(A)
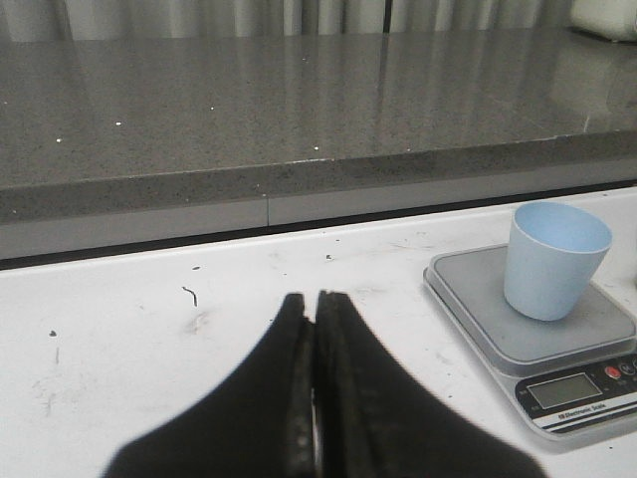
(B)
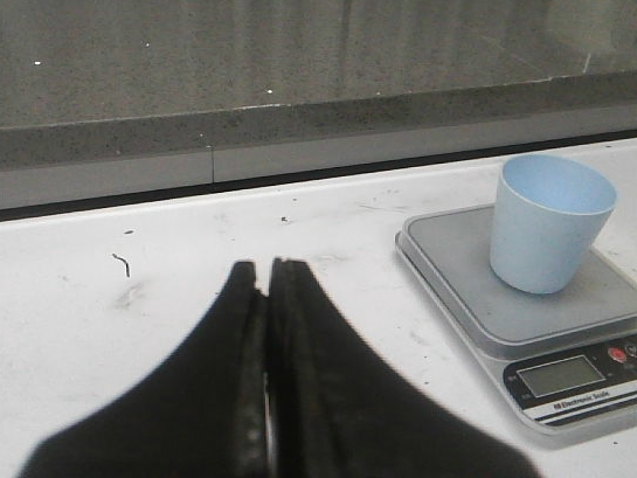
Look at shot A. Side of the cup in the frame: right.
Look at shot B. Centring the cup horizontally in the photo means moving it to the left.
